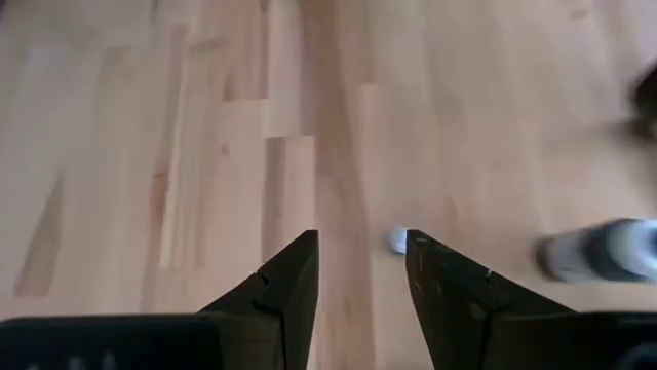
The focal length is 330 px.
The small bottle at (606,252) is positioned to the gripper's right.
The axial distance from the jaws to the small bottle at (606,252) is 5.7cm.
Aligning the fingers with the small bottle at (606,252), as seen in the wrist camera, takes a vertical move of 3.9cm down.
